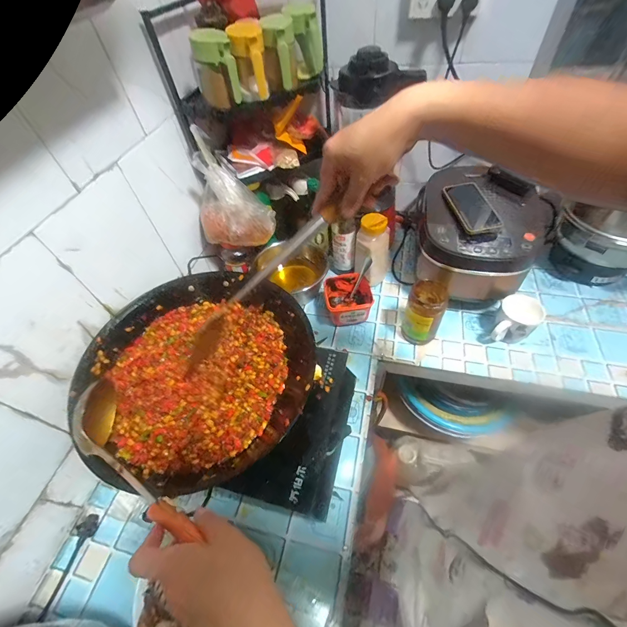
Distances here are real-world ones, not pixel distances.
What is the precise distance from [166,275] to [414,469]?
0.887 meters

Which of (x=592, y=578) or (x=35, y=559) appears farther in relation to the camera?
(x=35, y=559)

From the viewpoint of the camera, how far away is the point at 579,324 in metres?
0.754

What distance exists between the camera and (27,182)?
1.434 ft

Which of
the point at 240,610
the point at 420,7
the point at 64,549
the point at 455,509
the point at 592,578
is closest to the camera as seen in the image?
the point at 592,578

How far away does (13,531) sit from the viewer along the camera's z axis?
0.479 metres

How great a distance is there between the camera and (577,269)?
0.800 m

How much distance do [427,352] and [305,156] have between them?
1.935 feet

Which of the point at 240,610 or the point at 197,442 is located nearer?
the point at 240,610

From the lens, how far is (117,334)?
1.870ft

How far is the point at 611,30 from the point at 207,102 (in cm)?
91.1

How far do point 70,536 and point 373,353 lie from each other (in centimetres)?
68.6

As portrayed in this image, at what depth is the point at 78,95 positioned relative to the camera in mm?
477

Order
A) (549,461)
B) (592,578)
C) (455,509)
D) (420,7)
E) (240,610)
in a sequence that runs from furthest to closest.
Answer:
(420,7) → (455,509) → (549,461) → (240,610) → (592,578)

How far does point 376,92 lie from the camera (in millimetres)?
633

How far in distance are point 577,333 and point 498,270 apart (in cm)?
27.4

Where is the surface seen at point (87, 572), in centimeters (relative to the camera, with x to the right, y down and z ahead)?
(-39.4, 45.0, 54.4)

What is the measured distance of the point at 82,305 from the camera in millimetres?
530

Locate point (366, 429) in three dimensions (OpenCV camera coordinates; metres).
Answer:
(0.109, 0.240, 0.648)

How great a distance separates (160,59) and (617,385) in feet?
3.712

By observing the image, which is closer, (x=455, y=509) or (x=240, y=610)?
(x=240, y=610)

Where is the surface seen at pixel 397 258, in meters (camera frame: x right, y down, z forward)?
(0.262, -0.173, 0.976)

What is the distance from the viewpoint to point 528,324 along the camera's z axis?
2.218 feet
